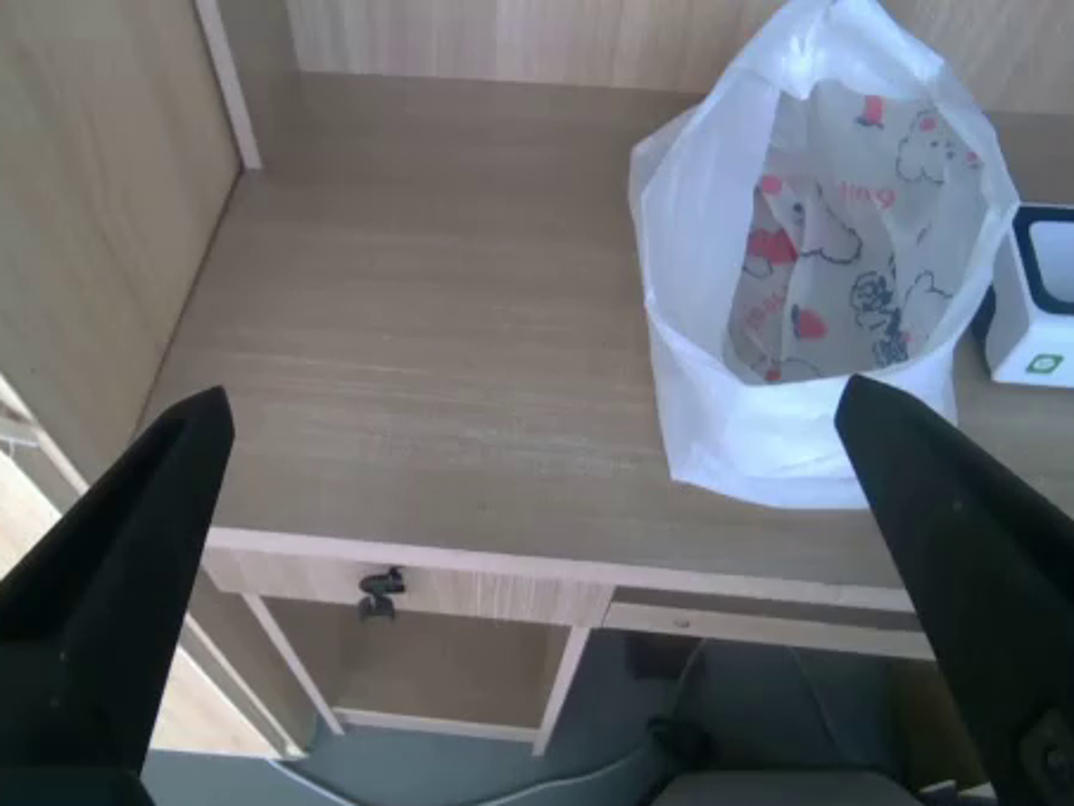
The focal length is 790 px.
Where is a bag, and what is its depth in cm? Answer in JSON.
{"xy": [825, 198], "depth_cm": 60.2}
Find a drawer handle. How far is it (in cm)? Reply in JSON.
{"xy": [381, 586], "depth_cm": 50.3}
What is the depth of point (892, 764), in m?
1.04
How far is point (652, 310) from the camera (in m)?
0.45
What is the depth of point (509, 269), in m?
0.59
